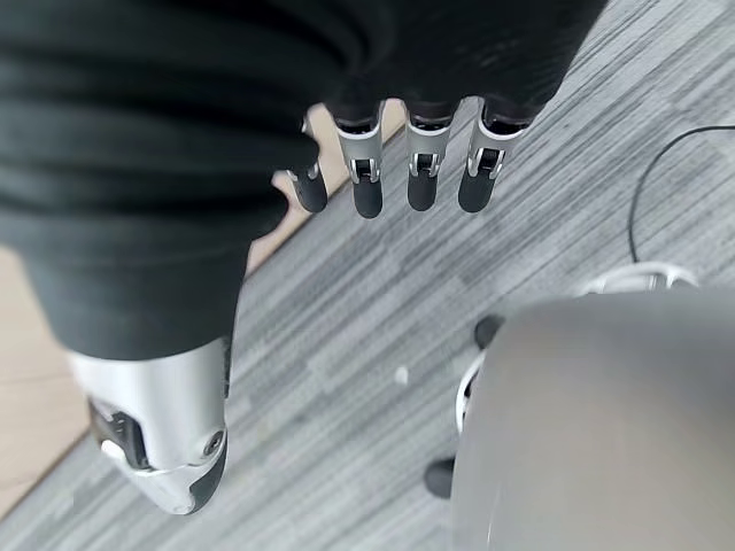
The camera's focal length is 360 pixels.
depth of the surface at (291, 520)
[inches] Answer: 26.9 in
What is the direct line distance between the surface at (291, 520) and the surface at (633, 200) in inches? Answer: 31.1 in
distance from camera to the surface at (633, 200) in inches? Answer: 21.3 in
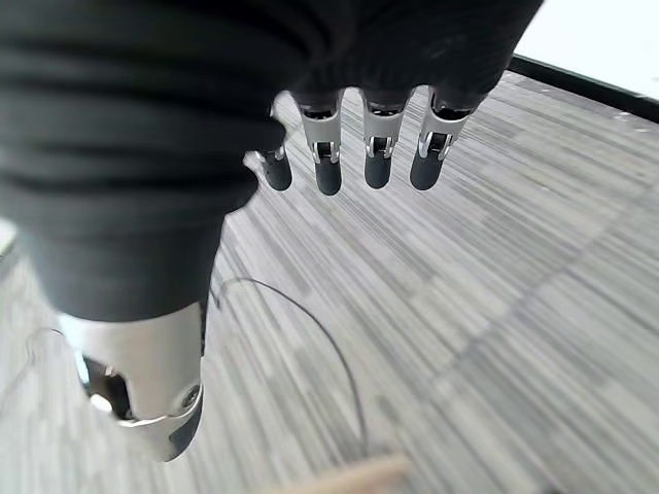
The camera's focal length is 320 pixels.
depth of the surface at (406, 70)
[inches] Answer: 2.7 in
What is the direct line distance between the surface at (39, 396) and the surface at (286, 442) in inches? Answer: 41.1 in
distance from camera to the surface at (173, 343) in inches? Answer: 2.5 in
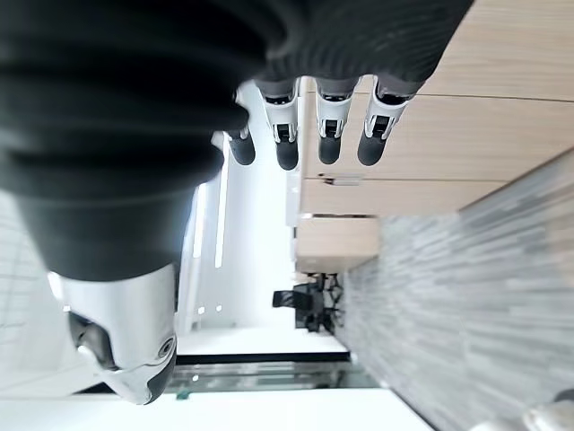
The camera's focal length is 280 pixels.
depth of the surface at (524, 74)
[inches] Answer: 22.5 in
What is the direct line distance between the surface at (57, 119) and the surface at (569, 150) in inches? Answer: 47.9 in
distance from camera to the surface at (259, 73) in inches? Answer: 2.4 in
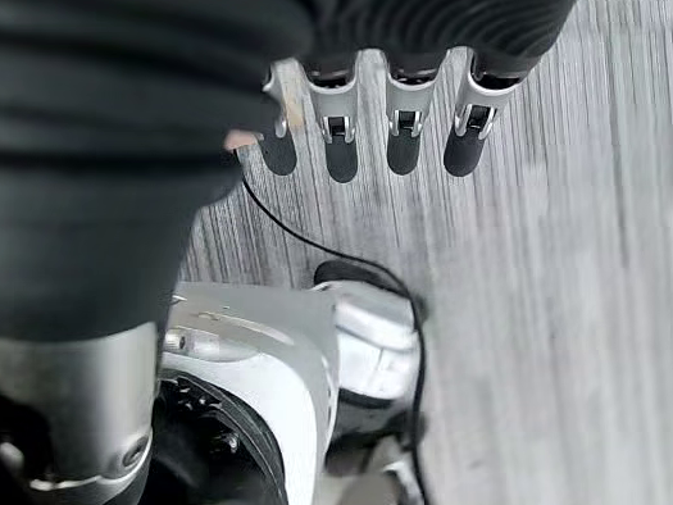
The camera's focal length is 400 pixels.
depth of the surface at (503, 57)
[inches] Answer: 4.0 in
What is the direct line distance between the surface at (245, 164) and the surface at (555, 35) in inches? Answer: 22.4 in
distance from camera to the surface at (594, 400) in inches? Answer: 25.2 in
